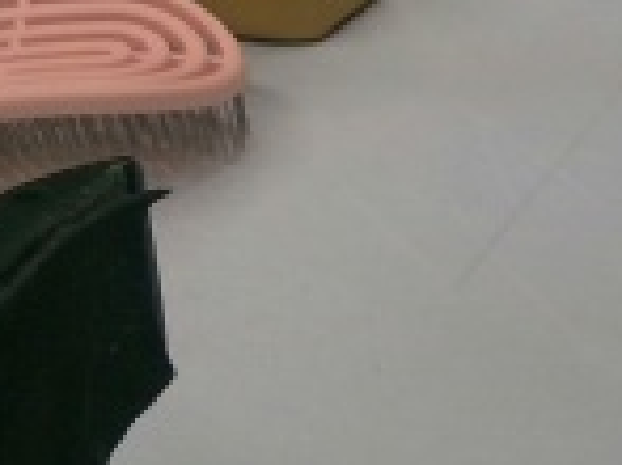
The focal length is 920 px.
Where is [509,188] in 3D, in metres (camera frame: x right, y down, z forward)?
(0.053, -0.012, 0.240)

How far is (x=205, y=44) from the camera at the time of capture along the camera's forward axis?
267mm

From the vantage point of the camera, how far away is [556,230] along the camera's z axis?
0.223 m

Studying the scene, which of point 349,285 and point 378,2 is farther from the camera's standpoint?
point 378,2

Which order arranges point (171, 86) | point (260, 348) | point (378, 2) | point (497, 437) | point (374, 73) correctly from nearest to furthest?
point (497, 437), point (260, 348), point (171, 86), point (374, 73), point (378, 2)

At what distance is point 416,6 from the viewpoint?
1.115 feet

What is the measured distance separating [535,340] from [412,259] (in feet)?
0.132

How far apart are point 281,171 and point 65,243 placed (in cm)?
18.6

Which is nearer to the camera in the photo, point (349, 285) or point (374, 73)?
point (349, 285)

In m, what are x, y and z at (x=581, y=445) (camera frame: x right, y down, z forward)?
(0.051, 0.041, 0.172)

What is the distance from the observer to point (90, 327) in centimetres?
8.1

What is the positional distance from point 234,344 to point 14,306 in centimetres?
14.0

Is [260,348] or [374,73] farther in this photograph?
[374,73]

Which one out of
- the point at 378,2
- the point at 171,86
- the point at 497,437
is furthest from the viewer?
the point at 378,2

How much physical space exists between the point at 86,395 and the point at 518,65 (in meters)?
0.238

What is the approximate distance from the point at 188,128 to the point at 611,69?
0.432 feet

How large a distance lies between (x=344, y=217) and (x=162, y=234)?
0.046 metres

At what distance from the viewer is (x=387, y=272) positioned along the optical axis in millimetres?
221

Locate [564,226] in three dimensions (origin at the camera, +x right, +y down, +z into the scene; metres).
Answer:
(0.063, -0.001, 0.224)

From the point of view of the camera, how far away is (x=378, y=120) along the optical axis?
10.90 inches

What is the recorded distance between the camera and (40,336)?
75mm

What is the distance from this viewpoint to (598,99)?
0.270m

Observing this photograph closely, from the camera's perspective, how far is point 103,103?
245 mm
